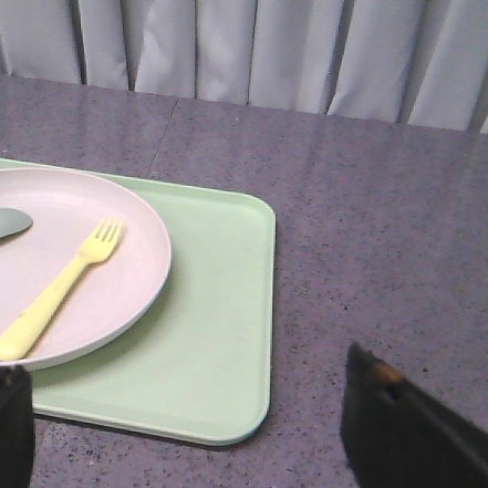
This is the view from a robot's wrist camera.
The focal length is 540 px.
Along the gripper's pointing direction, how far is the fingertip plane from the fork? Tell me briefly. Roughly 217 millimetres ahead of the tips.
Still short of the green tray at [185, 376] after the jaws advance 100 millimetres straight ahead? Yes
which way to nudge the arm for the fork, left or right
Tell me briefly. Left for the fork.
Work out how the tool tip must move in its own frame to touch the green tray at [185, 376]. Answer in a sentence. You'd move 3 millimetres right, 130 millimetres down and 207 millimetres forward.
